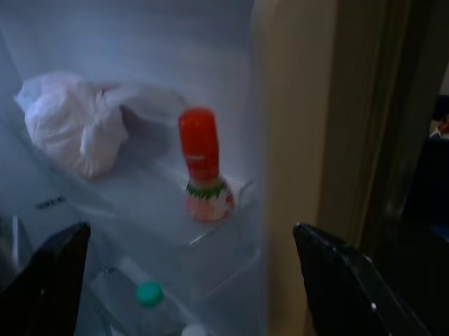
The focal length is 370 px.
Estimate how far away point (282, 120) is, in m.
0.168
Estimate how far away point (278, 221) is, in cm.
20.1
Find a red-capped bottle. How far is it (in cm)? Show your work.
Position in the image: (210, 197)
Edge pixels: (200, 107), (212, 221)
Size in the image = sqrt((212 - 200)**2 + (221 - 107)**2) = 115 px
Physical size ~ 7.9 cm
Distance = focal length * physical size / size in the image = 370 * 7.9 / 115 = 25.4 cm
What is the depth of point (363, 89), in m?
0.157
